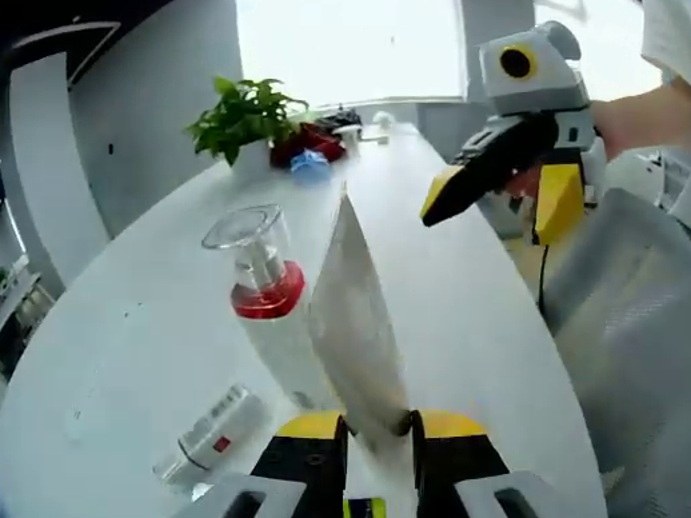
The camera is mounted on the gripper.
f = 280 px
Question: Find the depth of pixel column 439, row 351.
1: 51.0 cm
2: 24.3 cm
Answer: 2

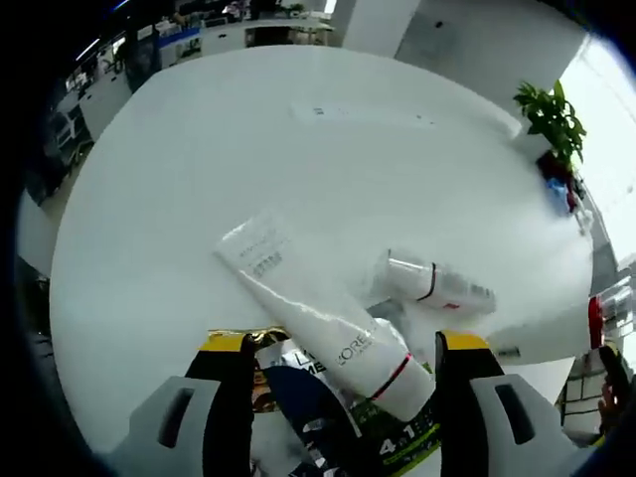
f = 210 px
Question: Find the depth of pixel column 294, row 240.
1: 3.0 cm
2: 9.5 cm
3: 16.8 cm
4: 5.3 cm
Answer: 3

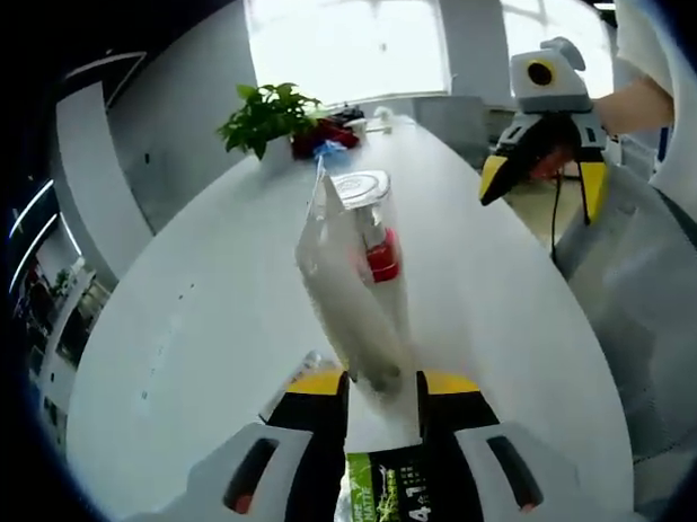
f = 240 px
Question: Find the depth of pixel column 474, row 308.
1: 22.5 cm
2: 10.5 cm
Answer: 1

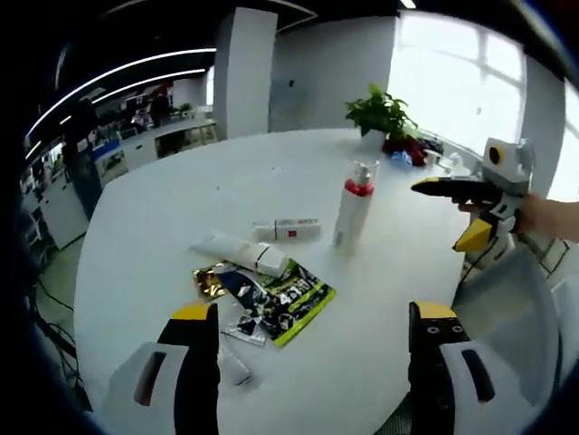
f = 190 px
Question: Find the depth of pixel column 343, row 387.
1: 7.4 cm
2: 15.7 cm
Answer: 2

